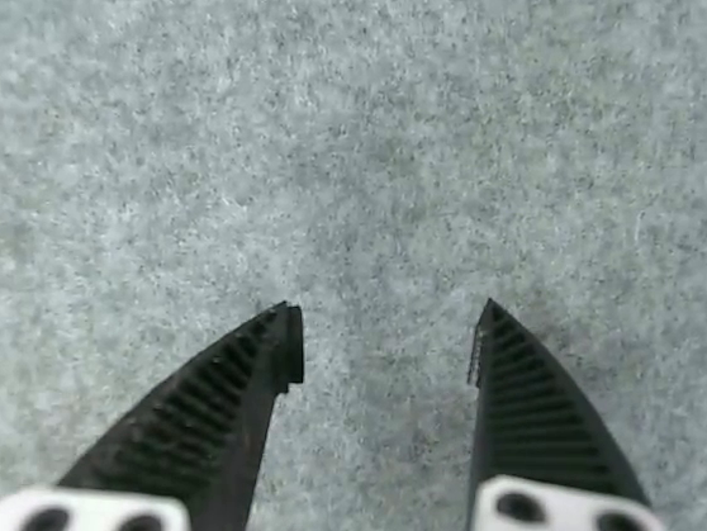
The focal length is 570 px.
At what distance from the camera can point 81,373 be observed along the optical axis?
0.462 ft

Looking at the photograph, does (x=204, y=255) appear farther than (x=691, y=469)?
No

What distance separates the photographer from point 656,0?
0.142m

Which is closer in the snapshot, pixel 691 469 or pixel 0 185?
pixel 0 185

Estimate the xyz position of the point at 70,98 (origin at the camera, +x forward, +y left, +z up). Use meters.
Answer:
(0.130, 0.065, 0.038)

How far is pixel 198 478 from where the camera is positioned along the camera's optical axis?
0.275ft

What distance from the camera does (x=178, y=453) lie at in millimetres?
88

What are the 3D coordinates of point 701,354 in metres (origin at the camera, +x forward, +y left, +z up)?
(0.162, -0.095, -0.024)

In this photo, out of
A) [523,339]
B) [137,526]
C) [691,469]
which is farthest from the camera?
[691,469]

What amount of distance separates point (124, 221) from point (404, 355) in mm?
77

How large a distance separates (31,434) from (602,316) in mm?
149

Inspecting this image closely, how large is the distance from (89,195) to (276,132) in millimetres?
47

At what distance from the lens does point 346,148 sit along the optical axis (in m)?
0.139

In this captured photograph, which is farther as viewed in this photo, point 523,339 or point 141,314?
point 141,314

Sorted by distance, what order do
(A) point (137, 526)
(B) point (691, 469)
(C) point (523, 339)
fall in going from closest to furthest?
(A) point (137, 526), (C) point (523, 339), (B) point (691, 469)

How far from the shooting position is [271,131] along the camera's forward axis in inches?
5.36

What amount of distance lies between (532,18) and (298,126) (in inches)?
2.47

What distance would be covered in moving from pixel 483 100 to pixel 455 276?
0.146ft

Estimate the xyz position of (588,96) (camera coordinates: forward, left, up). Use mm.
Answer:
(145, -59, 42)

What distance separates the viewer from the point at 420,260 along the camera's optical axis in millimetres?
146

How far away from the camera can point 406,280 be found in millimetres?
146

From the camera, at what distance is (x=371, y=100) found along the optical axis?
0.138 meters

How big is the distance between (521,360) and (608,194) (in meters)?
0.063
